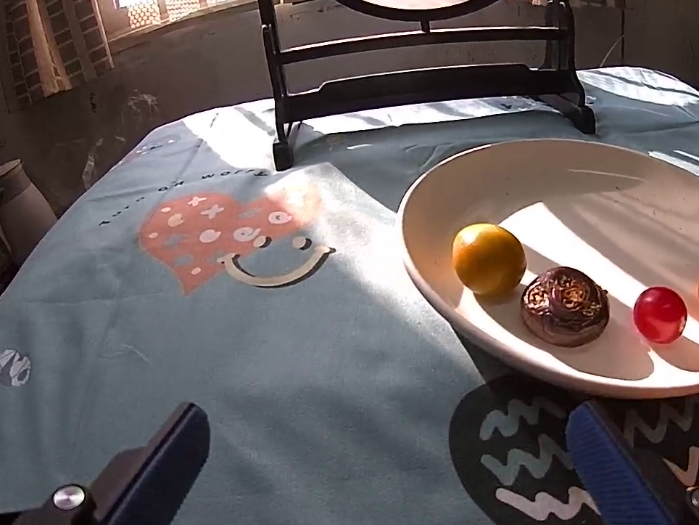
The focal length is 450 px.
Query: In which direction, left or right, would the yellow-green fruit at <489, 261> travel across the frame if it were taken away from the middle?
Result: Right
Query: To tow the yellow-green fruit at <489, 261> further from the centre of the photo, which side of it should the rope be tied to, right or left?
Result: Right
